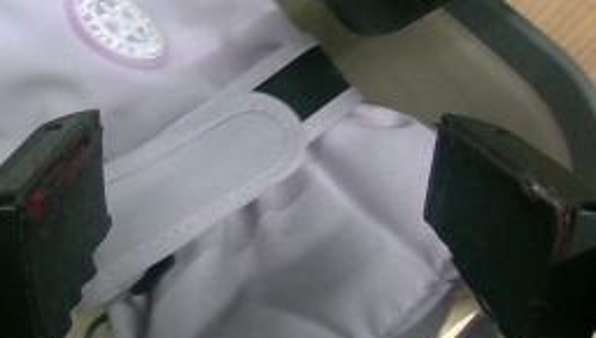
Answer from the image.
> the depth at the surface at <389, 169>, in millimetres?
137 mm or so.
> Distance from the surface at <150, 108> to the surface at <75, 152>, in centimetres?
Somewhere around 4.6 cm.
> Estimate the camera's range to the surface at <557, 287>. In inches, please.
Maybe 3.0 in.
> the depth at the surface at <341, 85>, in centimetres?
It's 14.5 cm away.
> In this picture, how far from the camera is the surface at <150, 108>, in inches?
It's about 4.8 in away.
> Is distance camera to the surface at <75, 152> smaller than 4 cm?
No.
